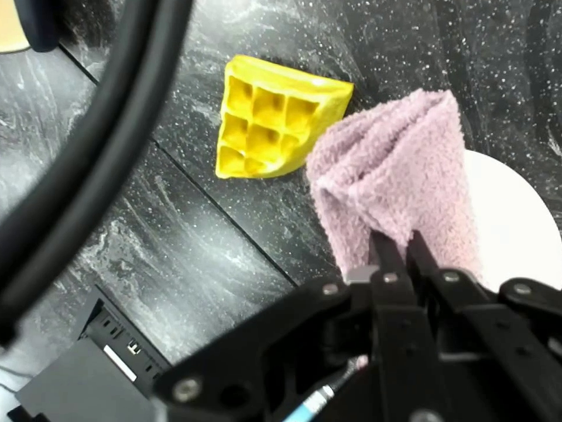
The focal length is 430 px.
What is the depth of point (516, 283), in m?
0.122
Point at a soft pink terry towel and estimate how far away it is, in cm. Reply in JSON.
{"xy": [386, 176], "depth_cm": 15.4}
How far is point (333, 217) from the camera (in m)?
0.176
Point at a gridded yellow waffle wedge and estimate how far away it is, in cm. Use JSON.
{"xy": [285, 103], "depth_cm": 25.5}
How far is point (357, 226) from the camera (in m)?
0.173
